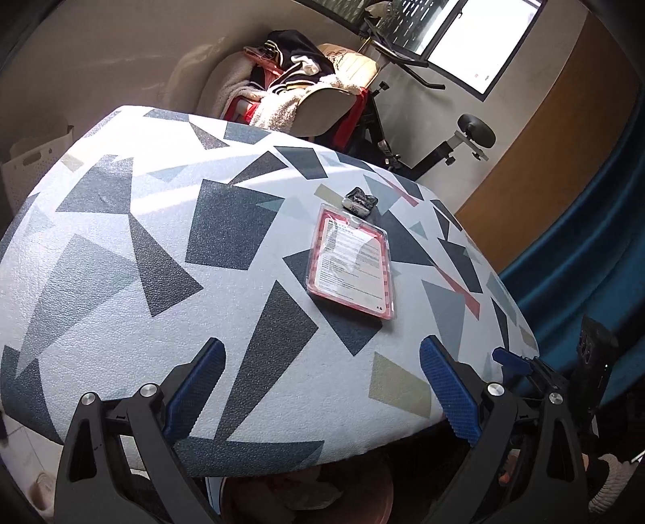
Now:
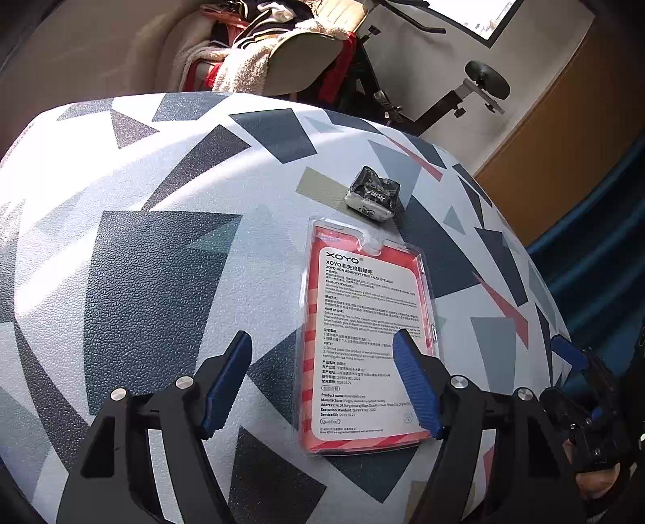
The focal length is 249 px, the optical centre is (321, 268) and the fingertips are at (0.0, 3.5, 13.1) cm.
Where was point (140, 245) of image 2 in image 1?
[228, 198]
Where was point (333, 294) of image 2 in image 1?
[330, 236]
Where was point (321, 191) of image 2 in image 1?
[328, 196]
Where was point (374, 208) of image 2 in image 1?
[358, 207]
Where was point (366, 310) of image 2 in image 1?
[347, 246]
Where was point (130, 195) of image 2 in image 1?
[219, 175]
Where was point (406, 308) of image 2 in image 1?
[371, 253]
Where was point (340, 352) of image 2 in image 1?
[332, 258]
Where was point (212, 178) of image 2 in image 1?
[267, 178]
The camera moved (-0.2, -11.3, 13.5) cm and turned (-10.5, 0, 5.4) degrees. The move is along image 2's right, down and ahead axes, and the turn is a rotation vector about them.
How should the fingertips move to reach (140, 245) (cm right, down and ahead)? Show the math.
In image 1: (228, 198)
Lens distortion: large, but it has little effect on this depth
Corrected for the turn = (228, 198) rotated by (10.5, 0, -5.4) degrees = (213, 156)
Disparity in y = 156 - 245 = -89 px
Pixels from centre = 156 - 268 = -112 px
Depth = (focal length * move down - pixels from centre * move ahead) / disparity = (249 * (-11.3) - (-112) * 13.5) / (-89) = (-2813.7 - (-1512)) / (-89) = -1301.7 / (-89) = 14.6 cm
Right of the camera ≈ -13.2 cm
Down from the camera ≈ -1.6 cm
From the fingertips = (right, down, depth) - fingertips = (-13.2, -1.6, 14.6) - (0.0, 3.5, 13.1) = (-13.2, -5.1, 1.5) cm
Is that point where the fingertips would close? no
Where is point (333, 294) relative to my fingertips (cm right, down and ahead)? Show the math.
In image 1: (330, 236)
Lens distortion: small
Corrected for the turn = (330, 236) rotated by (10.5, 0, -5.4) degrees = (325, 187)
Disparity in y = 187 - 294 = -107 px
Pixels from centre = 187 - 268 = -81 px
Depth = (focal length * move down - pixels from centre * move ahead) / disparity = (249 * (-11.3) - (-81) * 13.5) / (-107) = (-2813.7 - (-1093.5)) / (-107) = -1720.2 / (-107) = 16.1 cm
Right of the camera = (x - centre x) * depth / focal length = (333 - 321) * 16.1 / 249 = 0.8 cm
Down from the camera = (y - centre y) * depth / focal length = (294 - 268) * 16.1 / 249 = 1.7 cm
From the fingertips = (right, down, depth) - fingertips = (0.8, 1.7, 16.1) - (0.0, 3.5, 13.1) = (0.8, -1.8, 3.0) cm
Is that point where the fingertips would close? no
